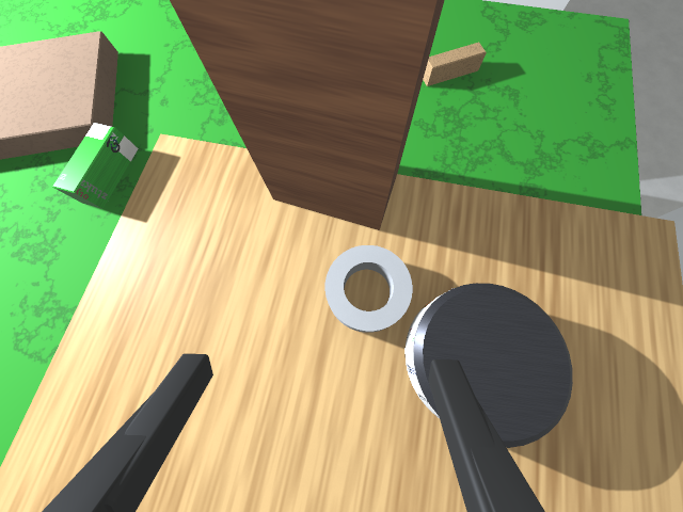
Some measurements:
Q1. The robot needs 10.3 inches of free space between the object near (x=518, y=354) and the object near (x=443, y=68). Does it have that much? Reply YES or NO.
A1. NO

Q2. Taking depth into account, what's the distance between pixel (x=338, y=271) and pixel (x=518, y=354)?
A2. 4.4 inches

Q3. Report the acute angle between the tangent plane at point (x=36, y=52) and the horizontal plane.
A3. 0°

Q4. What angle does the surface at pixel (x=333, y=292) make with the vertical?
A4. 90°

